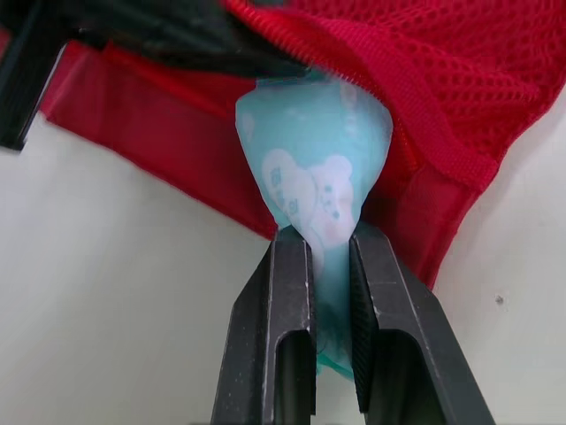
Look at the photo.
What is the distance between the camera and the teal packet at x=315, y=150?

approx. 0.079 m

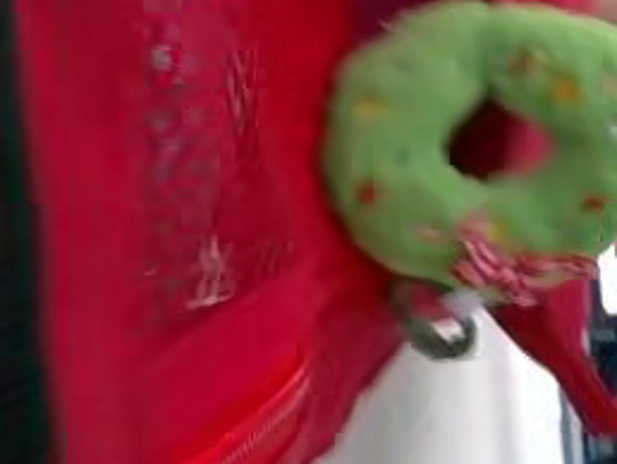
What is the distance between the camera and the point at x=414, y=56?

approx. 0.195 m

